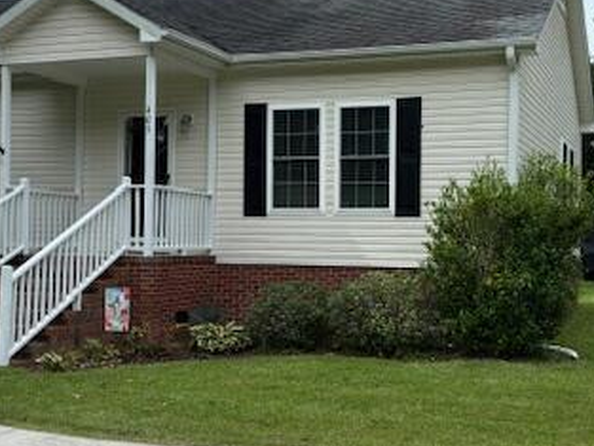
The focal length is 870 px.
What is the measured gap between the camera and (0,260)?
39.6 ft

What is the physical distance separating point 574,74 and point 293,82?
7.85 metres

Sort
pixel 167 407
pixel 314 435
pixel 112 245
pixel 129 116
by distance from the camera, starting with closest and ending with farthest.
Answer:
1. pixel 314 435
2. pixel 167 407
3. pixel 112 245
4. pixel 129 116

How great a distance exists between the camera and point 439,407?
7.15 metres

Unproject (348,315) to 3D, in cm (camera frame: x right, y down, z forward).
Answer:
(61, 109, 1025)

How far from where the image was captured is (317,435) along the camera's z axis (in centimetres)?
623

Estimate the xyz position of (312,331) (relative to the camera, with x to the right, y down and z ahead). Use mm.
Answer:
(192, 1299, 10528)

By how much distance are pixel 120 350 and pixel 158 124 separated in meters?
4.27

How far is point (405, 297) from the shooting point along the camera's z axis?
402 inches

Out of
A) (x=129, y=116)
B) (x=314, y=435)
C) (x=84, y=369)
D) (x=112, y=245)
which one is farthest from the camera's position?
(x=129, y=116)

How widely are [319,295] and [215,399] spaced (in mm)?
3342

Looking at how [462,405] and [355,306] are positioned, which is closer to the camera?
[462,405]

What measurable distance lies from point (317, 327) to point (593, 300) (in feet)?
26.8

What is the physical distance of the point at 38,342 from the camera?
33.8 ft

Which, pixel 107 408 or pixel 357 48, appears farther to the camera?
pixel 357 48

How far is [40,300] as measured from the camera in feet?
34.1

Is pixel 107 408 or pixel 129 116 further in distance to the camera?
pixel 129 116

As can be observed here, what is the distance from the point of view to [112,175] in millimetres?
13864

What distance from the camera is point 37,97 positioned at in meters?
14.4

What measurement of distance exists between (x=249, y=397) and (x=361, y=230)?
192 inches

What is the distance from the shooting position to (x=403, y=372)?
28.7 ft

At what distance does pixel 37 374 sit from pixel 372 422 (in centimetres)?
408

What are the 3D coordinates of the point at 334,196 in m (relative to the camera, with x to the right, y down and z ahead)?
(0.54, -0.37, 12.26)
